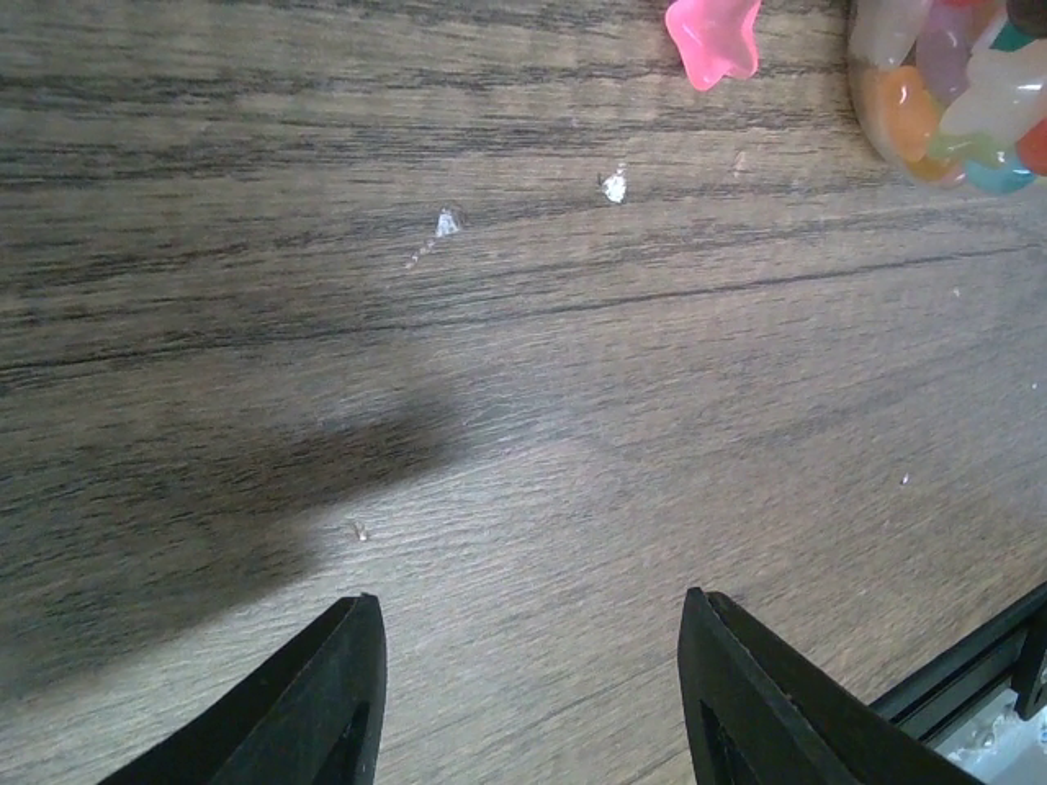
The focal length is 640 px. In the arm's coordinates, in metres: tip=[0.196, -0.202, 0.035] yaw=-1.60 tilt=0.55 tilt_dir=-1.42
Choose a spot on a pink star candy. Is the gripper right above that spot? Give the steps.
Pink star candy: pixel (710, 31)
Going straight down, the gripper lands at: (449, 539)
Offset right in the picture ~ 0.049 m
Offset up in the picture ~ 0.086 m
Picture right, in the arm's axes = (cos(yaw), sin(yaw)) = (cos(-1.60), sin(-1.60)) = (-0.029, -1.000)
Picture up, in the arm's axes = (-sin(yaw), cos(yaw)) = (1.000, -0.029)
Move = offset right * picture right + offset up * picture up = 0.049 * (-0.029, -1.000) + 0.086 * (1.000, -0.029) = (0.085, -0.051) m
New position = tip + move = (0.196, -0.202) + (0.085, -0.051) = (0.281, -0.253) m
Length of the move = sqrt(0.085**2 + (-0.051)**2) = 0.099 m
Lined up (within 0.02 m)? 0.099 >= 0.02, so no
